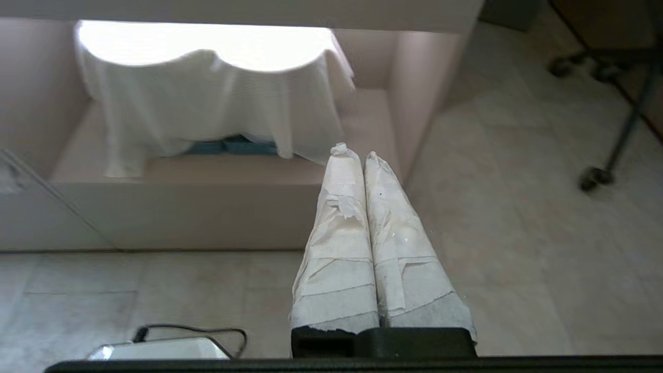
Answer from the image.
1. What depth would a depth sensor at the camera report for the spot at (446, 214)?
1.26 meters
2. What's the spatial distance between the spot at (267, 341) and the spot at (453, 158)?
0.99 meters
3. Tell me the distance between the spot at (179, 170) and the spot at (274, 91).
0.33 meters
4. Measure the straight-line distance from the spot at (509, 113) to the spot at (446, 214).
0.66 meters
5. Identify whichever of the spot at (274, 91) and the spot at (539, 239) lies farther from the camera.
the spot at (539, 239)
6. Under 1.2 meters from the camera, the spot at (179, 170)? Reply YES or NO.
YES
7. Pick the farther one: the spot at (267, 341) or the spot at (509, 113).
the spot at (509, 113)
8. Estimate how far from the lens the spot at (453, 158) is.
1.39 meters
